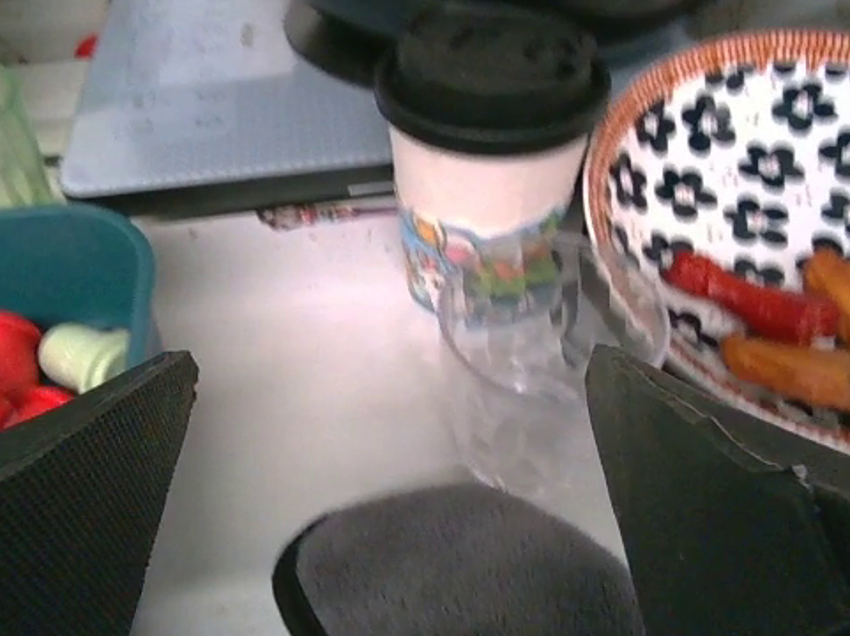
> Work out how far the gripper fingertips are from the grey cloth at (453, 594). Don't use digits.
eight centimetres
> what sideways move puts the gripper in line with the flowered plate at (751, 152)? Don't use digits.
right: seventeen centimetres
> How far forward must the end effector still travel before its fingertips draw even with the flowered plate at (751, 152)? Don't use digits.
seventeen centimetres
> how far from the black lid at (481, 78) are the gripper tips right now
Don't use digits.
thirteen centimetres
